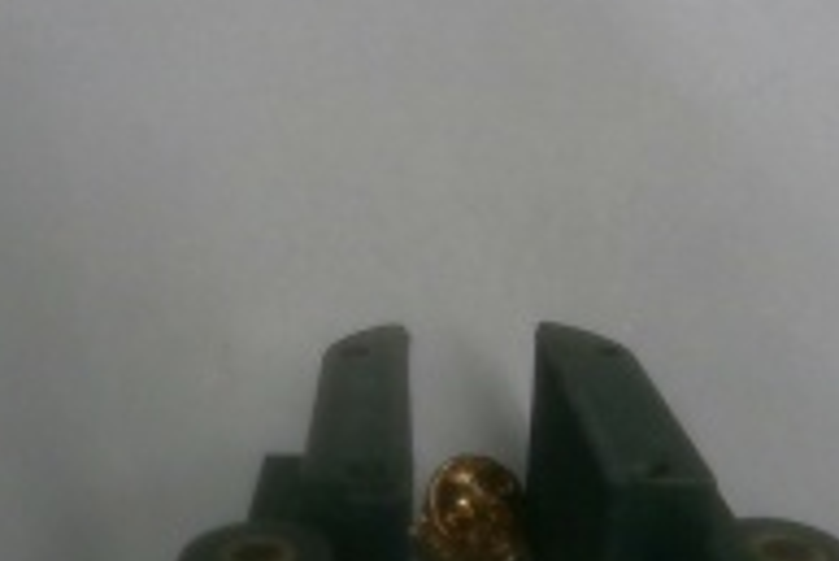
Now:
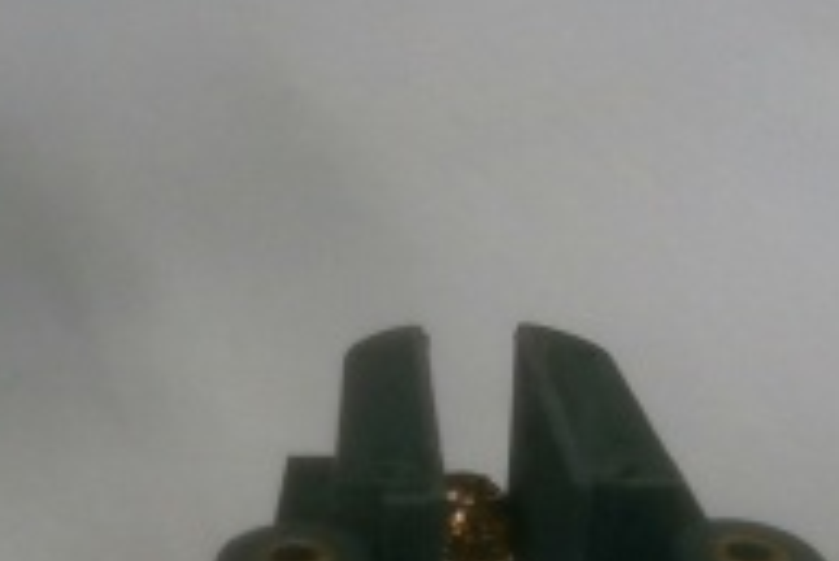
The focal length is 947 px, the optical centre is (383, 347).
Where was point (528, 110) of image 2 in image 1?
out of view
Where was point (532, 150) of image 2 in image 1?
out of view
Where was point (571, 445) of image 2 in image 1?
on the gripper
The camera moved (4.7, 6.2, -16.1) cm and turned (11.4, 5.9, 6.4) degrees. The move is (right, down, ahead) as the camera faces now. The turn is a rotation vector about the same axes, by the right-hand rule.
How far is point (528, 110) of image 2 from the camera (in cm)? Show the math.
Match in image 1: out of view, so can't triangulate
Depth by eye ≈ 31.7 cm
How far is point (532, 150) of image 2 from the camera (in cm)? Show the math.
Match in image 1: out of view, so can't triangulate
Depth by eye ≈ 30.2 cm
